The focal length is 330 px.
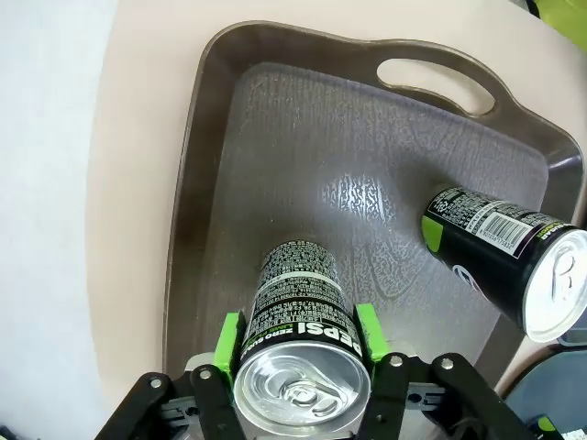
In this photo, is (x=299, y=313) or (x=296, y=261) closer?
(x=299, y=313)

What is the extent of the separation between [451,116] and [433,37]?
0.058 m

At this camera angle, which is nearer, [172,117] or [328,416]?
[328,416]

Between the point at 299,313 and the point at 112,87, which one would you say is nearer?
the point at 299,313

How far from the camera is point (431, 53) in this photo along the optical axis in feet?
0.535

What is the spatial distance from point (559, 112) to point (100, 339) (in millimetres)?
440

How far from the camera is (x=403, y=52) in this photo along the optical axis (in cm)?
16.8

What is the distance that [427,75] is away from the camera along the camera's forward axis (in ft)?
0.629

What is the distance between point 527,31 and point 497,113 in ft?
0.291

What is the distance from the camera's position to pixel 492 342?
9.65 inches

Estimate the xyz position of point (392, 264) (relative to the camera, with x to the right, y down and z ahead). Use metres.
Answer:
(0.070, 0.028, 0.227)

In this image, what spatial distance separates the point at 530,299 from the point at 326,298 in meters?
0.089

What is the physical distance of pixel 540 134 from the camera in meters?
0.190

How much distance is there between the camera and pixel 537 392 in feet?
0.912

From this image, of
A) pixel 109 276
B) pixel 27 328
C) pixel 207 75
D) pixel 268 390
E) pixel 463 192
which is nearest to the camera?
pixel 268 390

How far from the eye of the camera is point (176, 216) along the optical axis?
0.194 m

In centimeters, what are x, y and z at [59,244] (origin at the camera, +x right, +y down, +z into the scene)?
(-19.3, 1.6, 22.7)

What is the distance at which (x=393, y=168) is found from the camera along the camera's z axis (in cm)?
20.9

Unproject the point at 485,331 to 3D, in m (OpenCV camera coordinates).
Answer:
(0.168, 0.093, 0.245)

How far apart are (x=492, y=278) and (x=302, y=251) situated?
109 mm

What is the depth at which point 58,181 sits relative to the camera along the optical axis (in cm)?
21.3

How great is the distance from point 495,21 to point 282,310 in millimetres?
248

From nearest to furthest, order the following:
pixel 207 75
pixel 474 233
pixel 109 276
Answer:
pixel 474 233 → pixel 207 75 → pixel 109 276
